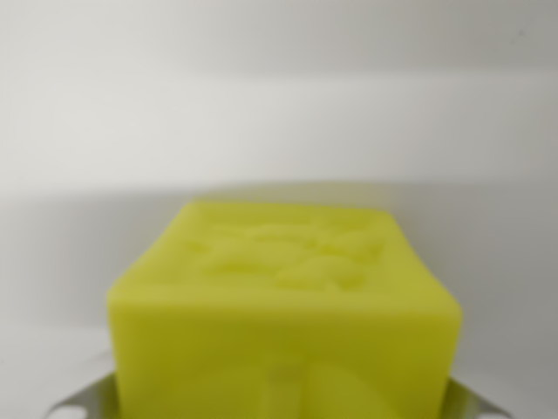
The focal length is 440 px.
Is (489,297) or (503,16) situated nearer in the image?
(503,16)

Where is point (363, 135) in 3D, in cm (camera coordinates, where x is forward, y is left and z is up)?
(11.2, -2.0, 1.9)

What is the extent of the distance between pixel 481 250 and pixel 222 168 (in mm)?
73

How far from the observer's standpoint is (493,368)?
13.1 centimetres

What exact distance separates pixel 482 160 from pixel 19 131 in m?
0.118

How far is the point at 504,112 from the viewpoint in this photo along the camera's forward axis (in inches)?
4.33

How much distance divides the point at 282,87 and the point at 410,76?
31mm

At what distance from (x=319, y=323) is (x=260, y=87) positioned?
63 millimetres

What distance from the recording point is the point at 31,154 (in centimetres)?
11.4

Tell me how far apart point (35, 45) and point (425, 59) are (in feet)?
0.308

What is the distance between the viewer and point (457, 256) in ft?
0.396

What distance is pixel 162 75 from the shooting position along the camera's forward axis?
10.8cm

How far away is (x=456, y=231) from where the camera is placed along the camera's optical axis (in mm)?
119

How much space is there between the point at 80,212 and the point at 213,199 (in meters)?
0.036

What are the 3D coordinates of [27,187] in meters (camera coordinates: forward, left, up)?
(0.117, 0.068, 0.006)

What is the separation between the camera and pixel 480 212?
0.385 ft

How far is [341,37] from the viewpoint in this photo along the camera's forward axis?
10.5 cm

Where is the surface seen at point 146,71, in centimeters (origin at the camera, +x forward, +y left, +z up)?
(10.8, 3.4, 3.4)

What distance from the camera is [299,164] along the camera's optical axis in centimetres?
11.4
